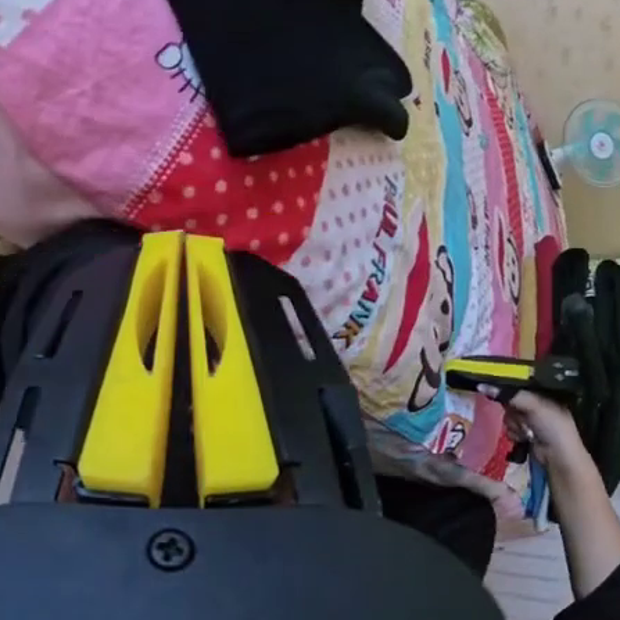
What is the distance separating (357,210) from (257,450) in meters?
0.263

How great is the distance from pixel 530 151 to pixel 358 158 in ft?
4.212

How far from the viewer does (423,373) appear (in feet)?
1.287

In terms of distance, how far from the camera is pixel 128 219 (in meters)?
0.209

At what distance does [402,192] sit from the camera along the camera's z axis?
374mm

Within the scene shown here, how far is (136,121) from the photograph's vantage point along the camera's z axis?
0.606ft

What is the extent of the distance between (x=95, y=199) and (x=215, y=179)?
7.4 cm

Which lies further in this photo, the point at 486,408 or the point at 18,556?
the point at 486,408

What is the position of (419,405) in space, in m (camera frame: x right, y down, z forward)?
(0.115, 0.098, 0.405)

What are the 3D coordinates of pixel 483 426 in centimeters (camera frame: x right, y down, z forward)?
(24.7, 16.3, 53.1)

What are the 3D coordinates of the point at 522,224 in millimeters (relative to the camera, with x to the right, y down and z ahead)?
(508, -177, 865)

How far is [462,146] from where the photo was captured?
0.637 m

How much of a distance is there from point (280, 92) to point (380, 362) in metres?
0.231

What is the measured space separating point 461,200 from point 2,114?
568 mm

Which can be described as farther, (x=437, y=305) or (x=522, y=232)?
(x=522, y=232)

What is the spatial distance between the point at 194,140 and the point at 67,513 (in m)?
0.209

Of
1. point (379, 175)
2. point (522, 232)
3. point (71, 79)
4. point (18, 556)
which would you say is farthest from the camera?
point (522, 232)

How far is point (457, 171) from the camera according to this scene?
570mm

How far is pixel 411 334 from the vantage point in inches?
14.41

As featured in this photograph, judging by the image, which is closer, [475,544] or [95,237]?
[95,237]

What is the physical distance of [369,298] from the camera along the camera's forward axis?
32.1cm

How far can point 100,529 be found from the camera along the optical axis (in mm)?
48

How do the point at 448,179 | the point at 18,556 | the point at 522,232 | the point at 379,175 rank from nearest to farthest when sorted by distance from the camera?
the point at 18,556 < the point at 379,175 < the point at 448,179 < the point at 522,232
